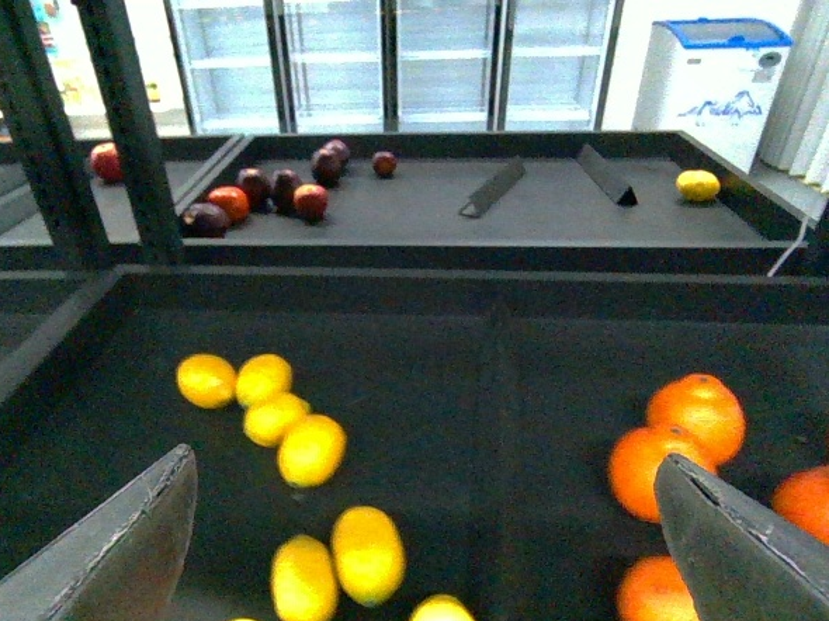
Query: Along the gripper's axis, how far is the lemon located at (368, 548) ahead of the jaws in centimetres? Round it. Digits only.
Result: 26
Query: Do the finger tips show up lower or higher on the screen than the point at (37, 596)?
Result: higher
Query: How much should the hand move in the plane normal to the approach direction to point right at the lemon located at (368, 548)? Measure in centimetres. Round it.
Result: left: 2 and down: 33
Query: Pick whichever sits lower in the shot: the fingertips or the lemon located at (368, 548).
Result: the lemon located at (368, 548)
